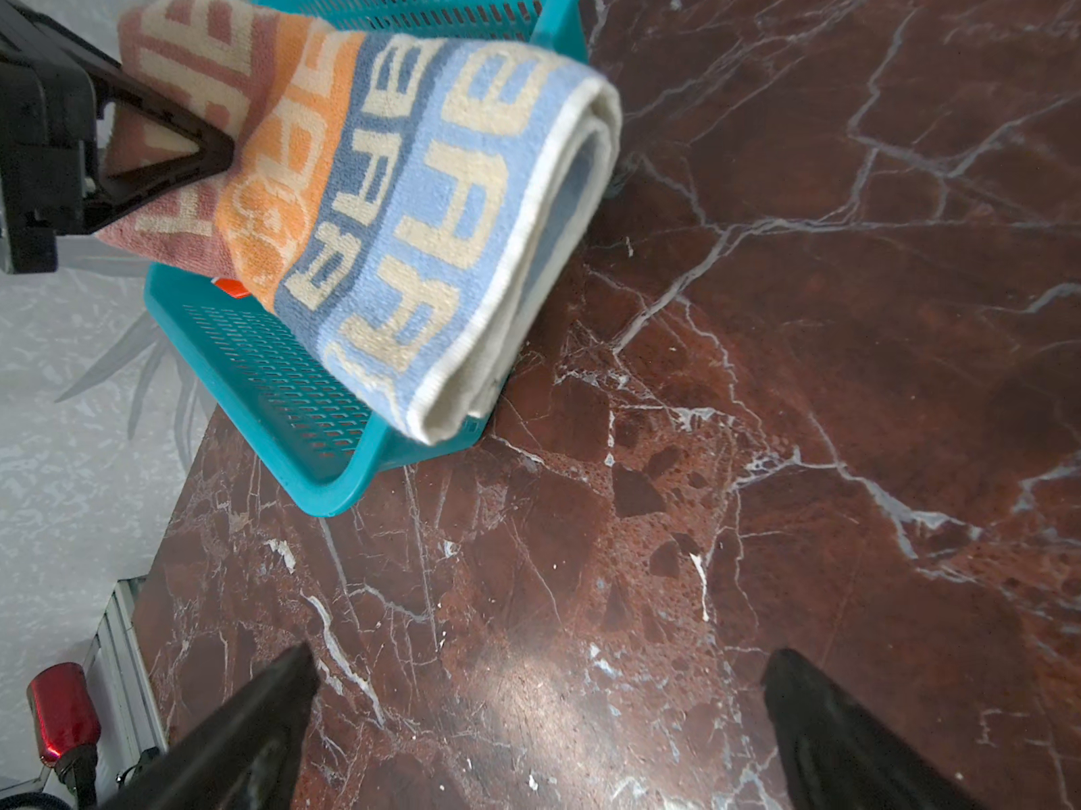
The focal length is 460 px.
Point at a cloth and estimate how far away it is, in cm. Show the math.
Position in the image: (398, 209)
Edges: (121, 56), (553, 280)
Size in the image = sqrt((553 - 121)^2 + (280 - 56)^2) = 487 px
True size ≈ 21.1 cm
Distance from the camera = focal length * true size / size in the image = 460 * 21.1 / 487 = 19.9 cm
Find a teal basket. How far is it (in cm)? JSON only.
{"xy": [313, 431], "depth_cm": 24.9}
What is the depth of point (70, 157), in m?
0.158
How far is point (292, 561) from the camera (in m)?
0.379
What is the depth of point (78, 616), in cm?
55.7
